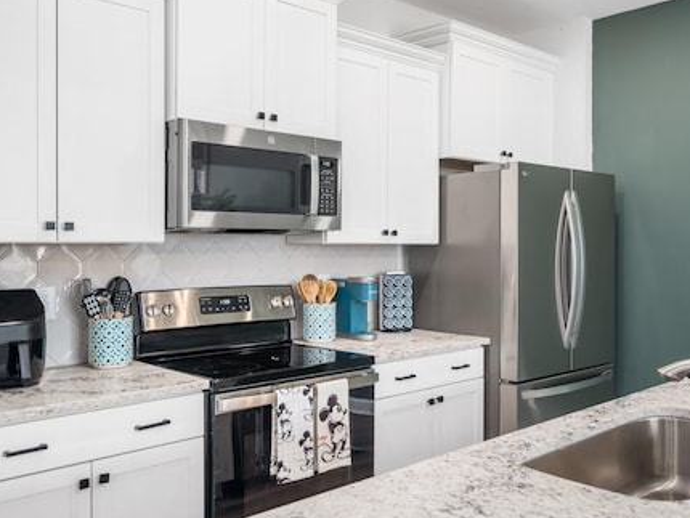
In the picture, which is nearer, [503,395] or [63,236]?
[63,236]

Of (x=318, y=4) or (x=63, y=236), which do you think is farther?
(x=318, y=4)

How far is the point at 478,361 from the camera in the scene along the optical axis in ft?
10.9

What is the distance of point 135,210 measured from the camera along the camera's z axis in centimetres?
254

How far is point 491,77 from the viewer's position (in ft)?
12.4

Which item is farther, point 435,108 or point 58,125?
point 435,108

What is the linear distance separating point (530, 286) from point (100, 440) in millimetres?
1999

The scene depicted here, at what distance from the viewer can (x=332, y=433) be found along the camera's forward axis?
104 inches

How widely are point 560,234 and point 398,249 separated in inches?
34.7

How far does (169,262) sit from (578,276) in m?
2.00

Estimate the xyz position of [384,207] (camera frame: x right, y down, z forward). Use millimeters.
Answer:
(191, -246, 3380)

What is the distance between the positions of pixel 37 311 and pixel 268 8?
1433mm

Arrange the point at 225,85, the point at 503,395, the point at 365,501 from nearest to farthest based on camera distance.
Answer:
the point at 365,501, the point at 225,85, the point at 503,395

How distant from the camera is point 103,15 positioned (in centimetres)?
244

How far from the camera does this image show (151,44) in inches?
101

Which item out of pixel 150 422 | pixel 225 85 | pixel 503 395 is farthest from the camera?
pixel 503 395

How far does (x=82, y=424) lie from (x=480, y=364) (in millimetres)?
1848

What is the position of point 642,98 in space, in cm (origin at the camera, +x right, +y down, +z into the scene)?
(169, -91, 388)

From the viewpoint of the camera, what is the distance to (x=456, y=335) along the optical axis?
135 inches

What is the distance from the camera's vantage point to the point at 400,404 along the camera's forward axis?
2.96 meters

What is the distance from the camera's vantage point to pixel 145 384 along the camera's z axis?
2.31m

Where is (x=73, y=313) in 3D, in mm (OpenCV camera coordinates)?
(-990, 199, 2691)

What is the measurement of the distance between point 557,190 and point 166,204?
190 centimetres
